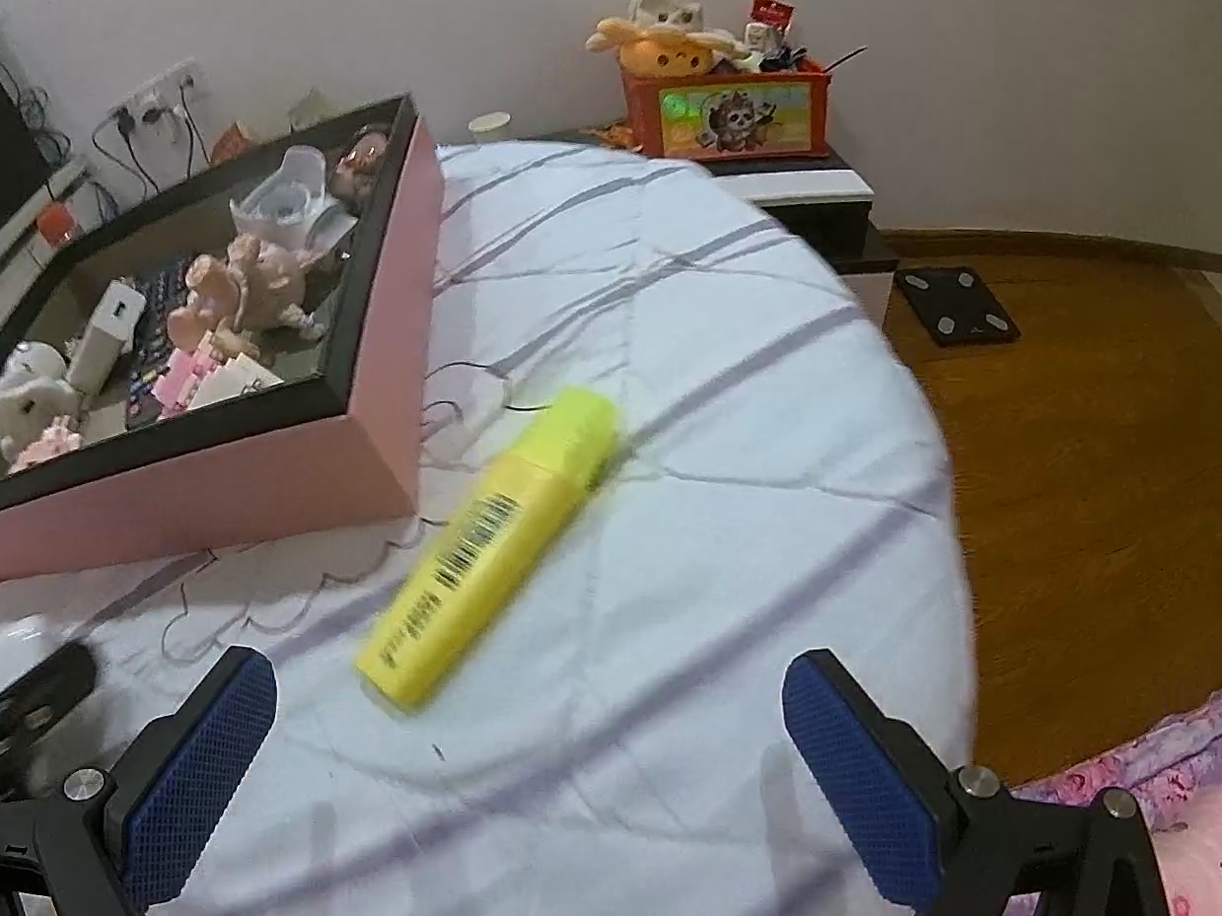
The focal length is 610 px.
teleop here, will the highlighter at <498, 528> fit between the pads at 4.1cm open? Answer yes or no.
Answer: Yes.
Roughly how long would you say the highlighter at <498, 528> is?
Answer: 10.3cm.
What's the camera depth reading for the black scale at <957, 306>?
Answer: 106.7cm.
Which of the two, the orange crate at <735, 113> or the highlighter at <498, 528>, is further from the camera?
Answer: The orange crate.
